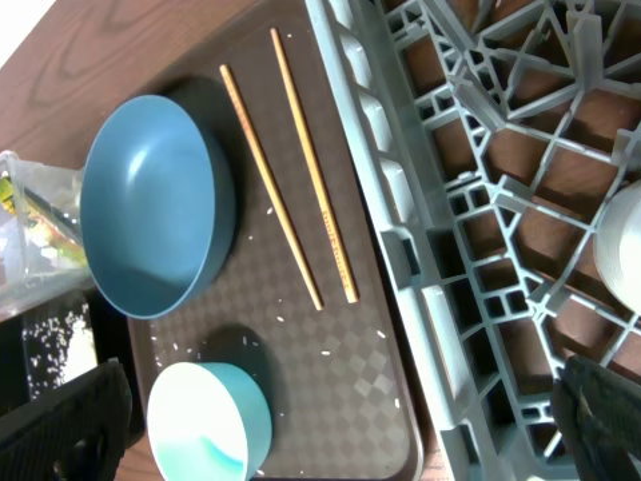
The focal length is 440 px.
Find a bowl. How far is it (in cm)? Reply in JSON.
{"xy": [156, 191], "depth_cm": 44.7}
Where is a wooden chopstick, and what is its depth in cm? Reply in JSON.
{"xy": [266, 174], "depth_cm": 36.9}
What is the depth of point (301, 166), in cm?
35.3
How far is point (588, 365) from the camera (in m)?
0.087
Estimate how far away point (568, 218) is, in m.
0.239
